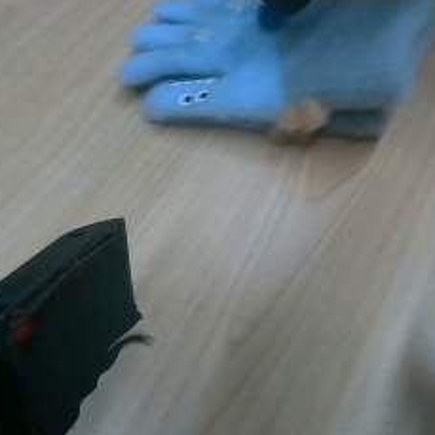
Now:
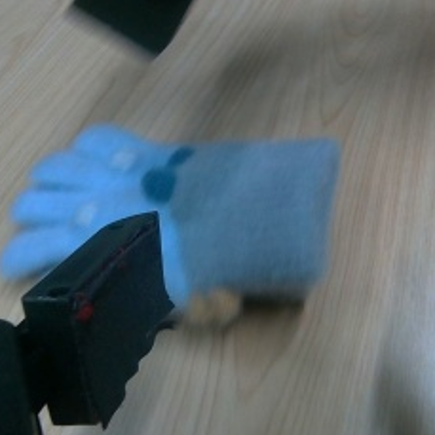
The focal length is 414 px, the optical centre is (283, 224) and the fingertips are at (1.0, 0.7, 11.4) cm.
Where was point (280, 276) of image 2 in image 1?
[368, 89]
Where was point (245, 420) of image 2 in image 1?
[313, 215]
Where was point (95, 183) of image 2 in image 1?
[211, 20]
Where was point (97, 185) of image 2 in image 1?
[212, 21]
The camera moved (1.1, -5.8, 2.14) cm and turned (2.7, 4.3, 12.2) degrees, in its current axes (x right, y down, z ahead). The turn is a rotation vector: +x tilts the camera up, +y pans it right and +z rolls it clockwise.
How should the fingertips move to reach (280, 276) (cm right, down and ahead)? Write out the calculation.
Match in image 1: (368, 89)
Lens distortion: small
Without the rotation = (368, 89) rotated by (-2.7, -4.3, -12.2) degrees = (308, 100)
Disparity in y = 100 - 276 = -176 px
Pixels from centre = 100 - 224 = -124 px
Depth = (focal length * move down - pixels from centre * move ahead) / disparity = (414 * (-5.8) - (-124) * 2.14) / (-176) = (-2401.2 - (-265.36)) / (-176) = -2135.84 / (-176) = 12.1 cm
Right of the camera = (x - centre x) * depth / focal length = (280 - 283) * 12.1 / 414 = -0.1 cm
Down from the camera = (y - centre y) * depth / focal length = (276 - 224) * 12.1 / 414 = 1.5 cm
Offset = (right, down, depth) - fingertips = (-0.1, 1.5, 12.1) - (1.0, 0.7, 11.4) = (-1.1, 0.8, 0.7) cm
Would closing now pinch that exact spot? maybe
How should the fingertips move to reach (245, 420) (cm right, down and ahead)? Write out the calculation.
Match in image 1: (313, 215)
Lens distortion: small
Without the rotation = (313, 215) rotated by (-2.7, -4.3, -12.2) degrees = (282, 232)
Disparity in y = 232 - 420 = -188 px
Pixels from centre = 232 - 224 = 8 px
Depth = (focal length * move down - pixels from centre * move ahead) / disparity = (414 * (-5.8) - 8 * 2.14) / (-188) = (-2401.2 - 17.12) / (-188) = -2418.32 / (-188) = 12.9 cm
Right of the camera = (x - centre x) * depth / focal length = (245 - 283) * 12.9 / 414 = -1.2 cm
Down from the camera = (y - centre y) * depth / focal length = (420 - 224) * 12.9 / 414 = 6.1 cm
Offset = (right, down, depth) - fingertips = (-1.2, 6.1, 12.9) - (1.0, 0.7, 11.4) = (-2.2, 5.4, 1.5) cm
Would closing now pinch that exact spot? no
